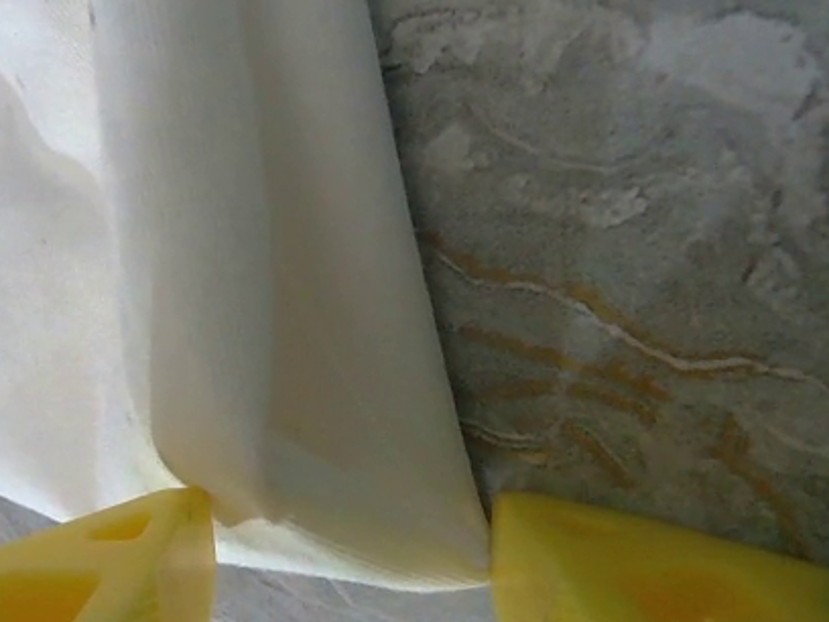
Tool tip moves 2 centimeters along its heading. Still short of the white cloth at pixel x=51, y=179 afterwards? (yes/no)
yes
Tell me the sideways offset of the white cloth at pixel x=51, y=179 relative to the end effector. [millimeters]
Looks like 46 millimeters to the left.
